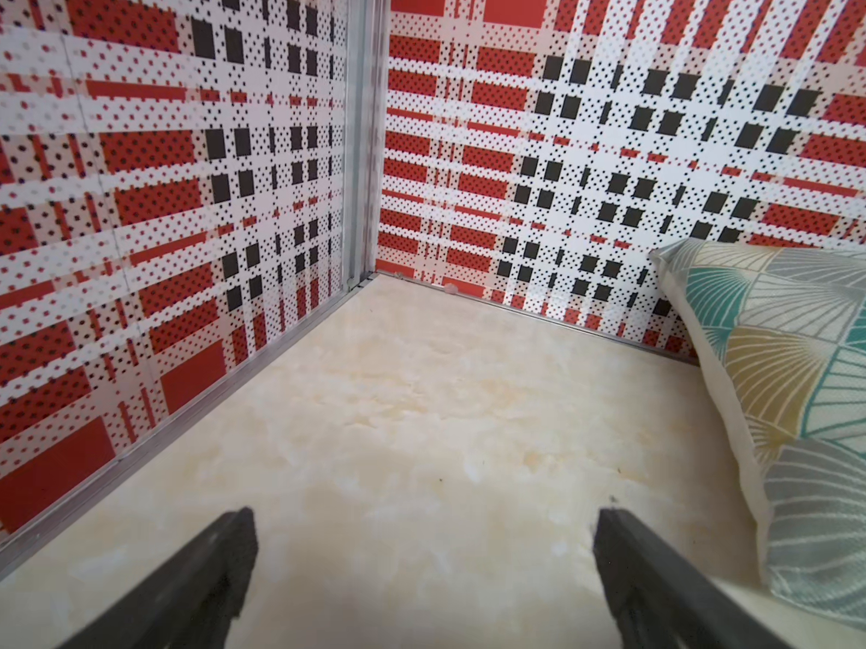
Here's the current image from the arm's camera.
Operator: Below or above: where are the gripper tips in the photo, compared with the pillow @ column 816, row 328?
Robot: Below
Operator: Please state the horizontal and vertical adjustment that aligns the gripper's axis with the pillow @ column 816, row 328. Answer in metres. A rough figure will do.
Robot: Right: 0.27 m and down: 0.03 m
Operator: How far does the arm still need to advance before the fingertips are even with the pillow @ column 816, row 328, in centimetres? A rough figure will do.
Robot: 16 cm
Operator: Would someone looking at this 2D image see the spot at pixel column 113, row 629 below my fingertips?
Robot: Yes
